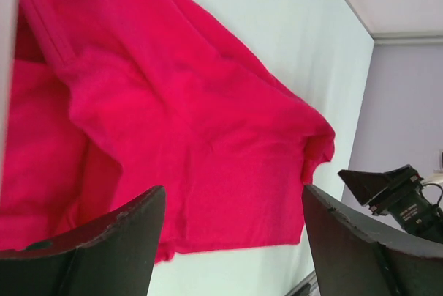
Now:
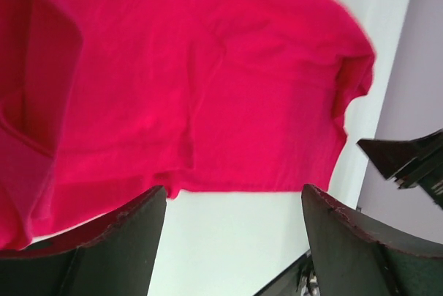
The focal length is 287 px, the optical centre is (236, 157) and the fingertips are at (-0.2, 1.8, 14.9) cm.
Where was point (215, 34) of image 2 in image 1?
[205, 138]
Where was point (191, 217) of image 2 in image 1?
[182, 274]
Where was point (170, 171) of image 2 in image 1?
[168, 241]
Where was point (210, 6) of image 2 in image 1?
[202, 120]
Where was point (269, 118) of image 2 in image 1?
[246, 190]
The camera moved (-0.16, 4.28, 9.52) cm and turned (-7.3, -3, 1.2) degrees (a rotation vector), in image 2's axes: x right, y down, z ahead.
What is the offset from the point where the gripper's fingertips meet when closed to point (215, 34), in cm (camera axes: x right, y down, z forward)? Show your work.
Match in image 1: (205, 138)
Lens distortion: small
Corrected for the turn = (205, 138) rotated by (7.3, 3, -1.2) degrees = (219, 101)
Disparity in y = 101 − 34 = 67 px
Pixels from centre = 101 − 157 = -56 px
Depth = (focal length × move down − pixels from centre × move ahead) ÷ disparity = (287 × 4.28 − (-56) × 9.52) ÷ 67 = (1228.36 − (-533.12)) ÷ 67 = 1761.48 ÷ 67 = 26.3 cm
Right of the camera = (x − centre x) × depth ÷ focal length = (215 − 236) × 26.3 ÷ 287 = -1.9 cm
Down from the camera = (y − centre y) × depth ÷ focal length = (34 − 157) × 26.3 ÷ 287 = -11.3 cm
From the fingertips = (right, down, depth) − fingertips = (-1.9, -11.3, 26.3) − (-0.2, 1.8, 14.9) = (-1.7, -13.1, 11.4) cm
Between the fingers? no
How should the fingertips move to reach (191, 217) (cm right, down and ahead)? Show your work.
Match in image 1: (182, 274)
Lens distortion: small
Corrected for the turn = (182, 274) rotated by (7.3, 3, -1.2) degrees = (201, 233)
Disparity in y = 233 − 217 = 16 px
Pixels from centre = 233 − 157 = 76 px
Depth = (focal length × move down − pixels from centre × move ahead) ÷ disparity = (287 × 4.28 − 76 × 9.52) ÷ 16 = (1228.36 − 723.52) ÷ 16 = 504.84 ÷ 16 = 31.6 cm
Right of the camera = (x − centre x) × depth ÷ focal length = (191 − 236) × 31.6 ÷ 287 = -5.0 cm
Down from the camera = (y − centre y) × depth ÷ focal length = (217 − 157) × 31.6 ÷ 287 = 6.6 cm
From the fingertips = (right, down, depth) − fingertips = (-5.0, 6.6, 31.6) − (-0.2, 1.8, 14.9) = (-4.8, 4.8, 16.7) cm
Between the fingers? no
